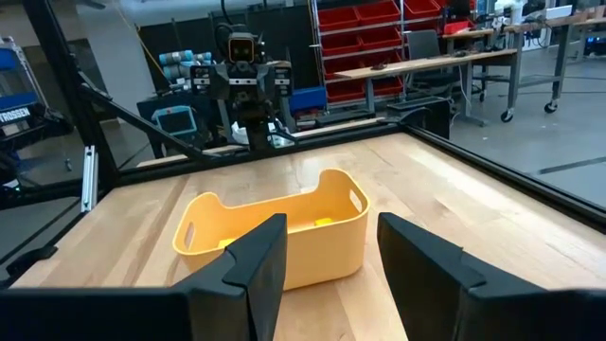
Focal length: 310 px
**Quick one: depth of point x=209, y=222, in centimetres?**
Point x=209, y=222 sits about 39.2 centimetres away.

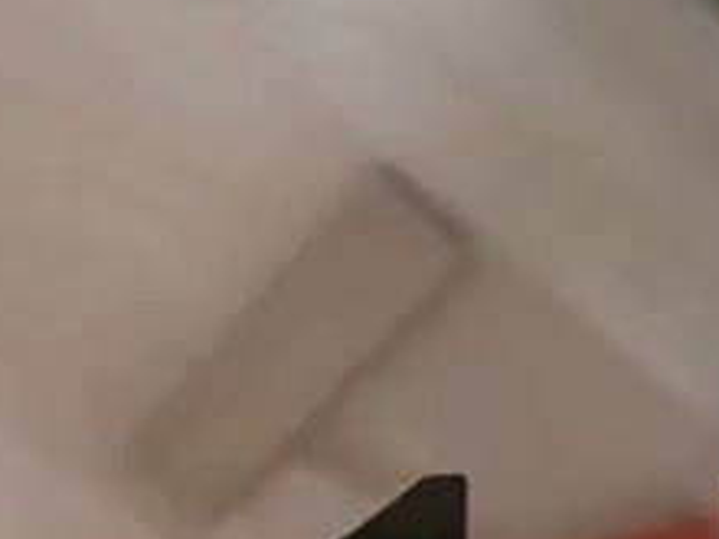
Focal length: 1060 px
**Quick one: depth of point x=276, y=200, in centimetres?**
Point x=276, y=200 sits about 20.4 centimetres away.

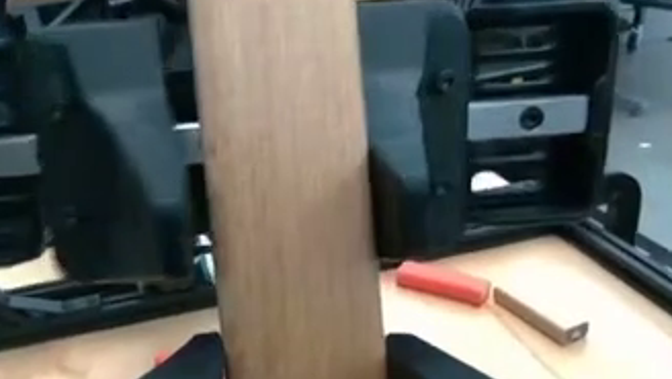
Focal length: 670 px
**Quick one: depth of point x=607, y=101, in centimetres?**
Point x=607, y=101 sits about 17.3 centimetres away.

